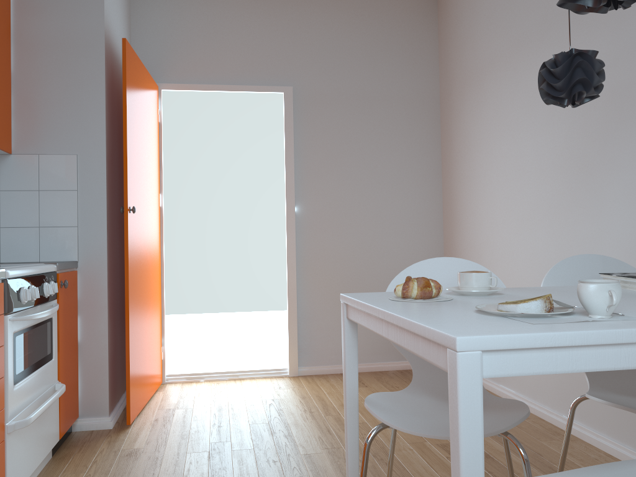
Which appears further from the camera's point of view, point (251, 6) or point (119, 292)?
point (251, 6)

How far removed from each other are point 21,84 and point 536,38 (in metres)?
2.68

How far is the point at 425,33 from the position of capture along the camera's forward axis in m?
4.13

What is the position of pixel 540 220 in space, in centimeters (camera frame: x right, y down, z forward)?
(125, -6, 288)

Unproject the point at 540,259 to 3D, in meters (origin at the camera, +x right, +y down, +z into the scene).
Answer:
(1.25, 0.14, 2.88)

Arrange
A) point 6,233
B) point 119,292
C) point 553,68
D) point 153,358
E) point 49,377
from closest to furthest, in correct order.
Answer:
point 553,68 < point 49,377 < point 6,233 < point 119,292 < point 153,358

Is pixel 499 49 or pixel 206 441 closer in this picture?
pixel 206 441

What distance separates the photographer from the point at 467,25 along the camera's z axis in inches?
144

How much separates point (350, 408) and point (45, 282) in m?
1.37

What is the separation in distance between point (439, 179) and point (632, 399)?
263 centimetres

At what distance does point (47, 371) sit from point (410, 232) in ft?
8.64

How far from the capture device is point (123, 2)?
3499 mm

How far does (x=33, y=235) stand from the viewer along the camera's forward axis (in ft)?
9.18

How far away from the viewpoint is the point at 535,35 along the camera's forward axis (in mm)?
2894

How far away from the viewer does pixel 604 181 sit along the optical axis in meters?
2.39

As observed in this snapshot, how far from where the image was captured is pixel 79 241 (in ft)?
9.31

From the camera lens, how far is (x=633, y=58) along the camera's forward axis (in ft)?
7.28

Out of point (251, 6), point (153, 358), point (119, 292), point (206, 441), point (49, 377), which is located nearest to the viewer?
point (49, 377)

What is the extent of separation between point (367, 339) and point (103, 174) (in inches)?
85.6

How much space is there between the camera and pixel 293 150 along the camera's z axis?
392 cm

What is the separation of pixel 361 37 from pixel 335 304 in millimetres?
1960

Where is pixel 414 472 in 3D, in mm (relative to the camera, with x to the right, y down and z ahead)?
(453, 964, 2205)
